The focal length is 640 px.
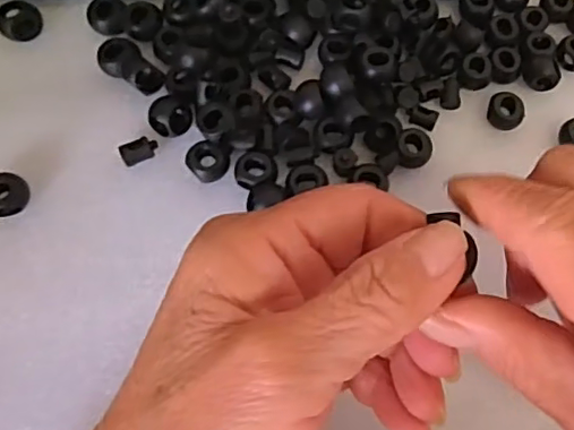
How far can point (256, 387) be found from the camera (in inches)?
5.97

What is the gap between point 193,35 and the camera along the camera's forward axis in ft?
1.074

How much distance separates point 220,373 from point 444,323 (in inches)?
2.55

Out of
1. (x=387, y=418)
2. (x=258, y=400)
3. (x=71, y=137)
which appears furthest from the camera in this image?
(x=71, y=137)

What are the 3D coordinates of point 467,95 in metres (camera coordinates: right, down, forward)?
(0.093, -0.061, 0.316)

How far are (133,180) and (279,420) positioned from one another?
0.190m

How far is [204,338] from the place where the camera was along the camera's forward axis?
165 mm

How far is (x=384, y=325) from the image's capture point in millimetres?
160

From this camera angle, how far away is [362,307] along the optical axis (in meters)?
0.160

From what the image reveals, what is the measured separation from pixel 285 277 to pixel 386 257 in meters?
0.028

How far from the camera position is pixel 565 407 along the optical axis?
169 mm

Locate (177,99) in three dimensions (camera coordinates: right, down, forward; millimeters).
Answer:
(-50, -56, 317)

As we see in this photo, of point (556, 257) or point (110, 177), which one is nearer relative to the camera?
point (556, 257)

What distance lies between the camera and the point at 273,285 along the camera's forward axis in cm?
17.4

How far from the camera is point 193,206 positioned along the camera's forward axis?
0.316m

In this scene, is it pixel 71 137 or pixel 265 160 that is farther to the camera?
pixel 71 137

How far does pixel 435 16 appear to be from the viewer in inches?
12.73

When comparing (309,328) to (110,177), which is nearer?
(309,328)

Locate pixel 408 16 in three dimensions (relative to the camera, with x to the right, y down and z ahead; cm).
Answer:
(6.1, -10.1, 31.2)

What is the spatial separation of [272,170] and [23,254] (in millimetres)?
116

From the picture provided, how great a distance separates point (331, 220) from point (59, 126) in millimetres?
193

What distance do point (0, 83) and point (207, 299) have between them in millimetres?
225

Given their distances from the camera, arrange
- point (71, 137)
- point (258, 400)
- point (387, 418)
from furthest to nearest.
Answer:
1. point (71, 137)
2. point (387, 418)
3. point (258, 400)
